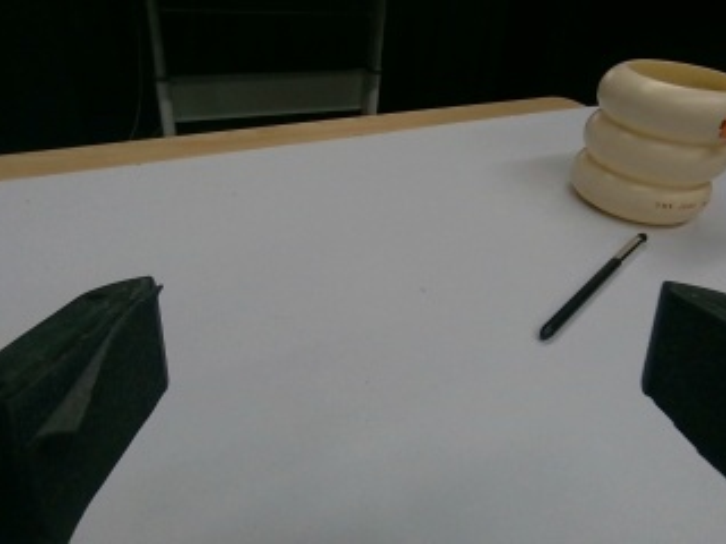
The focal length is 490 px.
Q: Give me the depth of pixel (x=602, y=128). Measure in inches.
A: Roughly 14.4 in
Q: From the camera's point of view, which is nearer: pixel (x=250, y=112) or pixel (x=720, y=164)?
A: Pixel (x=720, y=164)
Q: What's the camera's distance to pixel (x=647, y=318)? Measure in inches.
A: Roughly 11.4 in
Q: camera to pixel (x=232, y=218) distance pls
Measure in inches.
A: Roughly 13.4 in
Q: Tell me the distance from the camera to pixel (x=559, y=325). Measure in inches.
A: Roughly 10.7 in
Q: What is the depth value of pixel (x=100, y=182)? Measure in inches.
A: Roughly 14.3 in
